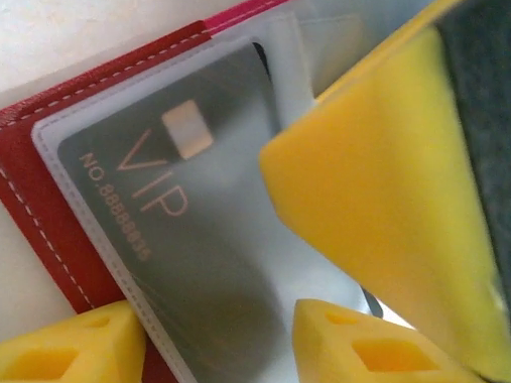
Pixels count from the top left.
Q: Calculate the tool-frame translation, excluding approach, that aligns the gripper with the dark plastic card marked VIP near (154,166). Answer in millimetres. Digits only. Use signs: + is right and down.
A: [-14, -35]
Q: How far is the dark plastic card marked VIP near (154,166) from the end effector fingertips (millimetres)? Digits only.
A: 39
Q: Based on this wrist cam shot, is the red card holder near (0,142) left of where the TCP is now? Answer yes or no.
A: Yes.
